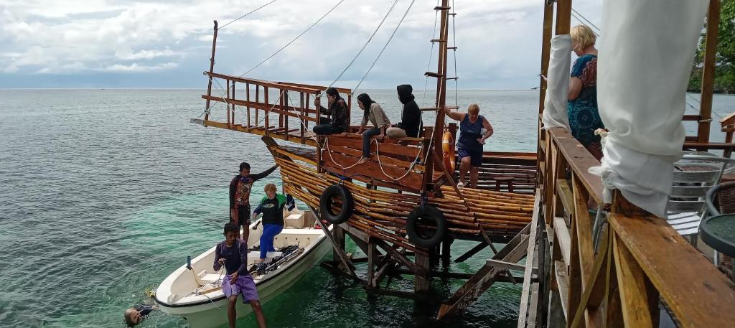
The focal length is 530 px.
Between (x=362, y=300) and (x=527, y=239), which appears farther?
(x=362, y=300)

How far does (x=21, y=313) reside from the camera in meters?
12.2

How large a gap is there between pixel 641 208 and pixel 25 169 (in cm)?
3672

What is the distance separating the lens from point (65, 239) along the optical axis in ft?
58.2

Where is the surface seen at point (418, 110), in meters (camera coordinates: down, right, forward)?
(-0.96, 0.91, 9.52)

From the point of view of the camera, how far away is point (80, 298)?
42.3 feet

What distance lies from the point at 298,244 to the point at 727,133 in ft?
31.2

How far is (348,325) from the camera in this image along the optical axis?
11.2m

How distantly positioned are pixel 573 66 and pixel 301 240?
379 inches

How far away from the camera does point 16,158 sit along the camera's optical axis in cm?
3672

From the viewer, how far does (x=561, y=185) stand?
4.54m

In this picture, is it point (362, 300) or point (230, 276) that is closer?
point (230, 276)

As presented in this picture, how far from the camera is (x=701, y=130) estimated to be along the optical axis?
8.26 meters

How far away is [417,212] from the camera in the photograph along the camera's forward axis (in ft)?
31.2

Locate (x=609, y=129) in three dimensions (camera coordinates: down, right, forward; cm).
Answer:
(-15, 106, 235)

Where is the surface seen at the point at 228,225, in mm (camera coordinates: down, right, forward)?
(1008, -2294, 8828)

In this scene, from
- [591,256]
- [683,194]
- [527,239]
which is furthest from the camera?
[527,239]

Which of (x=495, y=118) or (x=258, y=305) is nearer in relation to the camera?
(x=258, y=305)

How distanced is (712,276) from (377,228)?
29.0 ft

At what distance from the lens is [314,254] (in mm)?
13008

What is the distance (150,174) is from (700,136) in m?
28.7

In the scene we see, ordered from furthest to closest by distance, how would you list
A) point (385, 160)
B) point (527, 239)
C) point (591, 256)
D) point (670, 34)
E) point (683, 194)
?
point (385, 160)
point (527, 239)
point (683, 194)
point (591, 256)
point (670, 34)

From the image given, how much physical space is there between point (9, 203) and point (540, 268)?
24.0 meters
